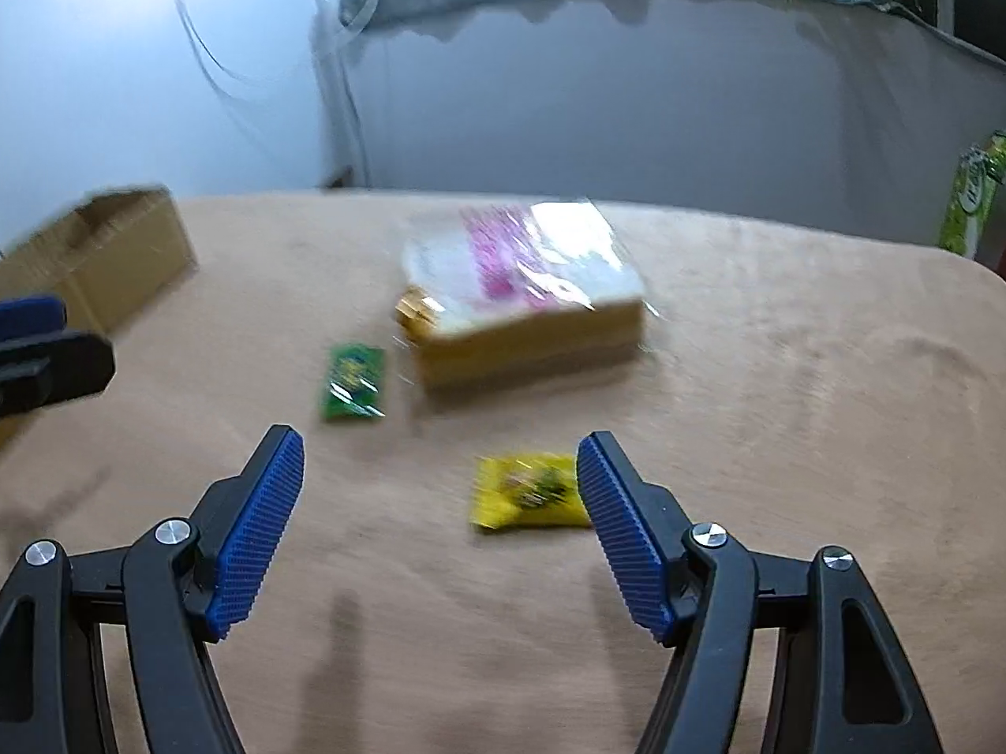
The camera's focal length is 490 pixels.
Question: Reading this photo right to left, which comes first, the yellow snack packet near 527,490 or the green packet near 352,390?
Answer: the yellow snack packet

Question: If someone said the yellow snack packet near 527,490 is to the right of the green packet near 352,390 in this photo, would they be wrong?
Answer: no

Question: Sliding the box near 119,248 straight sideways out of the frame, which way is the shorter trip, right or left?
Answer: left

